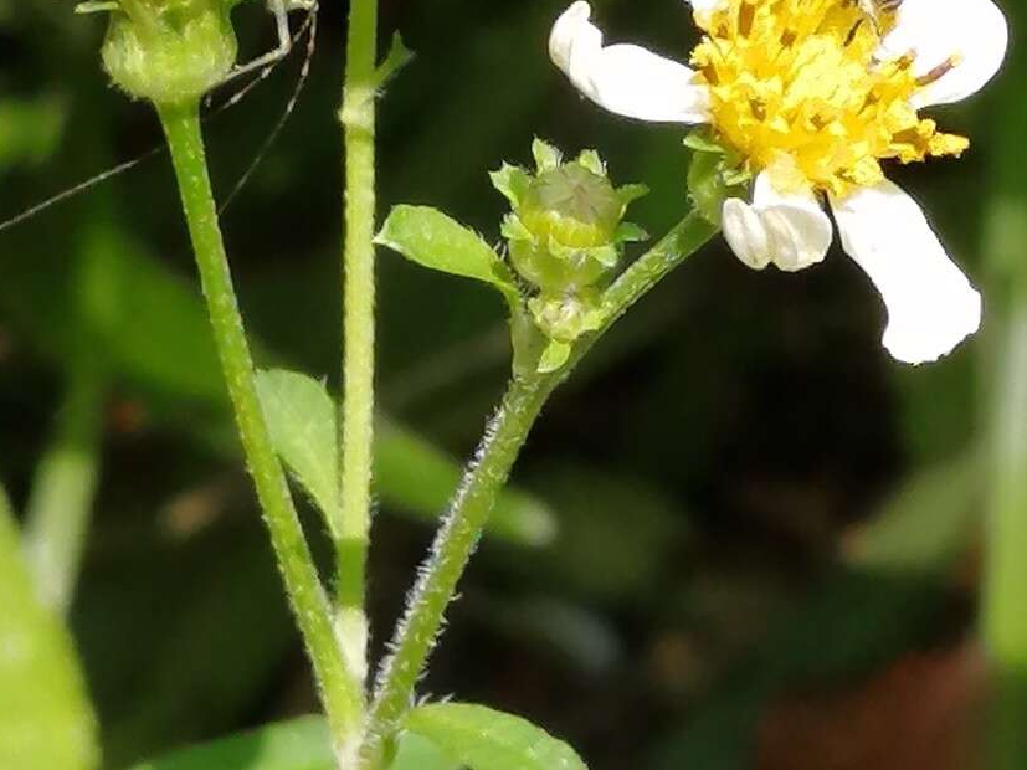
> Width of the yellow disc floret at pixel (x=811, y=85) please.
1: 2.4 cm
2: 4.8 cm
3: 1.2 cm
4: 9.9 cm
3
> How far is the yellow disc floret at pixel (x=811, y=85) from me, looking through this camera?
1: 16.1 cm
2: 8.6 cm
3: 30.0 cm
4: 55.9 cm
1
> Give me the direct distance from the second daisy flower with bee at pixel (x=816, y=117) to the flower stalk at pixel (x=361, y=261). Measure in centimetres.
2.1 cm.
